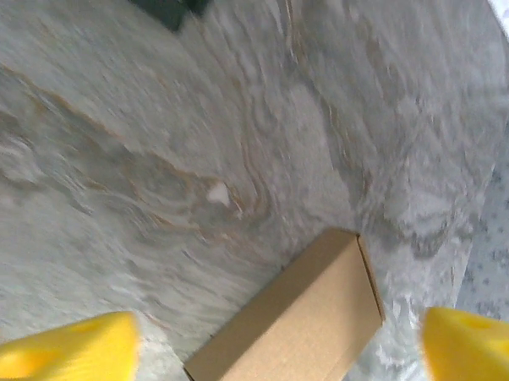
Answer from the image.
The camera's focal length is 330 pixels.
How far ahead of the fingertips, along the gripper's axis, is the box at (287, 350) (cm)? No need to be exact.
14 centimeters.
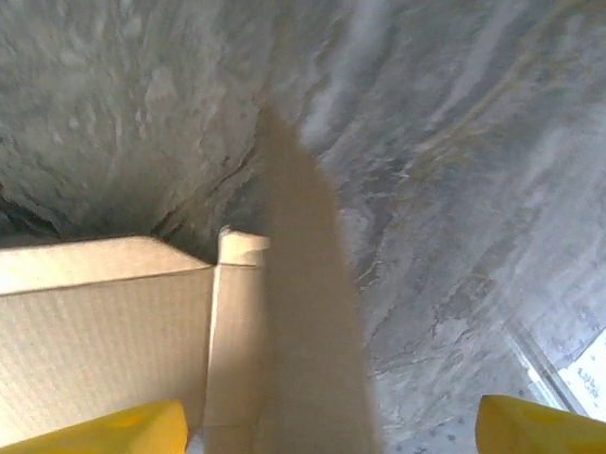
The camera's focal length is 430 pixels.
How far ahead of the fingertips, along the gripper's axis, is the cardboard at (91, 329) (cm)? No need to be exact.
7 centimeters.
